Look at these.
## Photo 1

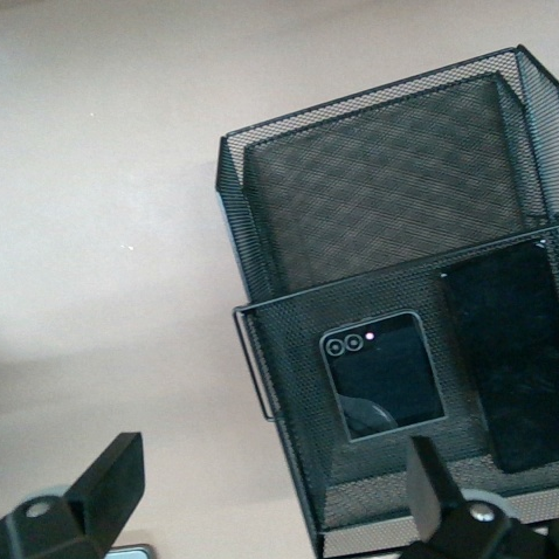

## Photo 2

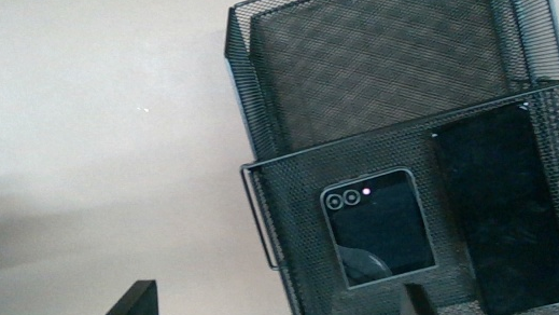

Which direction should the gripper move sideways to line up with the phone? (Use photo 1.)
right
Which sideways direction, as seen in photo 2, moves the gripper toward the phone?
right
